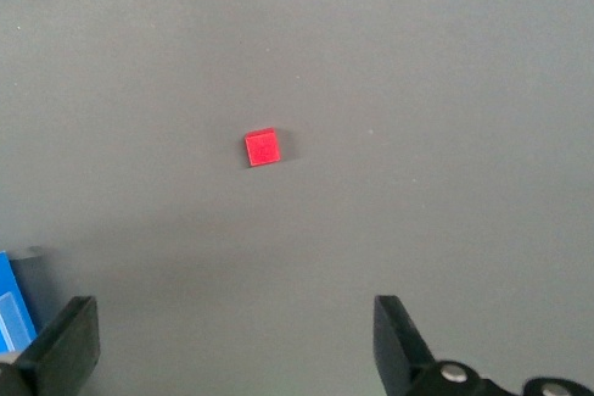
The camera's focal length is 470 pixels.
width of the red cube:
39 mm
